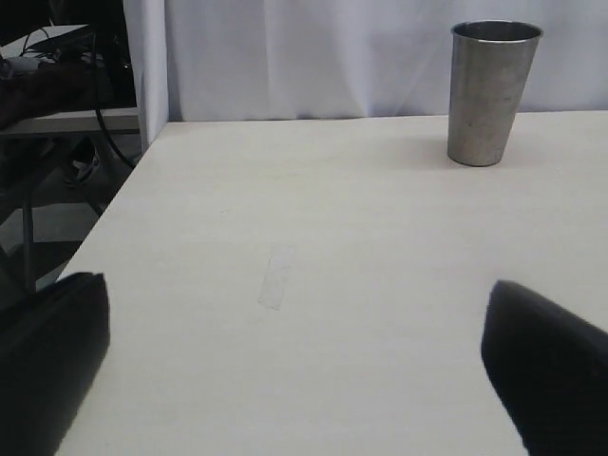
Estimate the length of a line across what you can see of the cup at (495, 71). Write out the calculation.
True size: about 15.8 cm
Edge pixels: (492, 164), (498, 20)
Apparent size = sqrt((498 - 492)^2 + (164 - 20)^2) = 144 px
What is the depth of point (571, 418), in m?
0.078
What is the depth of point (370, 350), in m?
0.336
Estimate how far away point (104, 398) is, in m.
0.315
